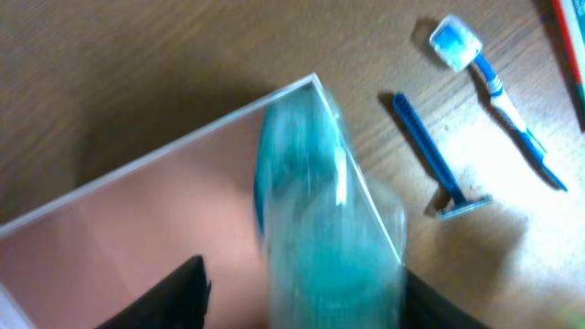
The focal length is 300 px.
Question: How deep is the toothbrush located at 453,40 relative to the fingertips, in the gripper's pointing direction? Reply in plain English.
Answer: 16.7 cm in the pointing direction.

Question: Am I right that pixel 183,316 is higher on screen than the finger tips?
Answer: No.

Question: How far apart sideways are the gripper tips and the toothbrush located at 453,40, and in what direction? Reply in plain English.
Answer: Looks like 11.9 cm to the right.

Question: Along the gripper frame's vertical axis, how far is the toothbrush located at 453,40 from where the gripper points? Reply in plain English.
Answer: Should be 5.9 cm up.

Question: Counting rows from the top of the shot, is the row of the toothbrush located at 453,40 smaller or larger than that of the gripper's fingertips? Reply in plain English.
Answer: The row number is smaller for the toothbrush located at 453,40.

